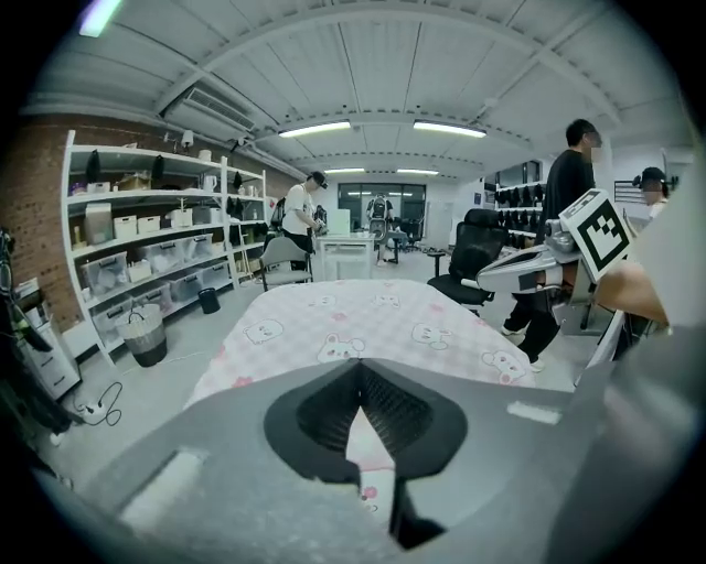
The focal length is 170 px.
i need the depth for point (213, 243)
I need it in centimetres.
189.4
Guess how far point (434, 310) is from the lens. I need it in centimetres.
43.6
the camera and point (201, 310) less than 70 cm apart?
No
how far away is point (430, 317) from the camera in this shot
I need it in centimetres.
40.0
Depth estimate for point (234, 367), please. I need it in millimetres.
222
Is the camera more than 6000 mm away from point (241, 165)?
No
